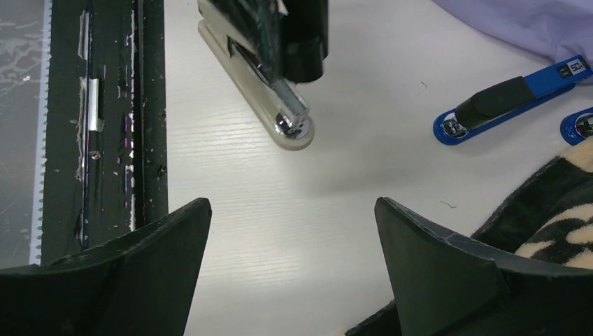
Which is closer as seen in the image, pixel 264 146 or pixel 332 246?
pixel 332 246

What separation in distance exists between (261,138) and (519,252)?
0.268 metres

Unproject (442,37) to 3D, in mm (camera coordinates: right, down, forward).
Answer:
(171, -153, 349)

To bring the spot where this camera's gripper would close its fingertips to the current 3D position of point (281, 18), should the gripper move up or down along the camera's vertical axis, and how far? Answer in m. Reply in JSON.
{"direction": "up", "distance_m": 0.109}

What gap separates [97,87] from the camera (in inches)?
15.03

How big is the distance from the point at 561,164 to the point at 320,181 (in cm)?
24.5

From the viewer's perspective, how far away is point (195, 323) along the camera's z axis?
319mm

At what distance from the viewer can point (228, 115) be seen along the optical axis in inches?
14.14

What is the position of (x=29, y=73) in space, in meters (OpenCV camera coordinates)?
(-0.348, -0.124, 0.392)

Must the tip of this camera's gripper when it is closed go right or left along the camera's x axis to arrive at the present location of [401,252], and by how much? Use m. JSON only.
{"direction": "right", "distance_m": 0.042}

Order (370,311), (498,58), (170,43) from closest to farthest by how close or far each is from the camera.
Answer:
1. (370,311)
2. (498,58)
3. (170,43)

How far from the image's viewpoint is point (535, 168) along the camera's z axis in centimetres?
31.4

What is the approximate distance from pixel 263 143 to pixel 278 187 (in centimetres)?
5.4

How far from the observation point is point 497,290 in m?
0.060

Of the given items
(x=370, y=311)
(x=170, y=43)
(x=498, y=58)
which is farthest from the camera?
(x=170, y=43)

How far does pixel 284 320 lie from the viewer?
1.026ft

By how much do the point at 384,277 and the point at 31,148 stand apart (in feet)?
1.465

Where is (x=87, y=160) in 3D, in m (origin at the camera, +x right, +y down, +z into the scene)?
(-0.253, -0.010, 0.364)

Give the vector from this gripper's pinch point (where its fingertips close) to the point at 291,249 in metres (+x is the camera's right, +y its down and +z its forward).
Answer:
(-0.002, 0.070, 0.175)

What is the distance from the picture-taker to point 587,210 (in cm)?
23.2

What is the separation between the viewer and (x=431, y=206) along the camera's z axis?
318 millimetres

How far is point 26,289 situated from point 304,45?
161mm

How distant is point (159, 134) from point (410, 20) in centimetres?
33.2

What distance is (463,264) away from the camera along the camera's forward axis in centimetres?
7.2

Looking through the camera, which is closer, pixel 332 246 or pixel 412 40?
pixel 332 246

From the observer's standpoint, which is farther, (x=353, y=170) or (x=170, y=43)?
(x=170, y=43)

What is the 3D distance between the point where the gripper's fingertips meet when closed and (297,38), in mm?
96
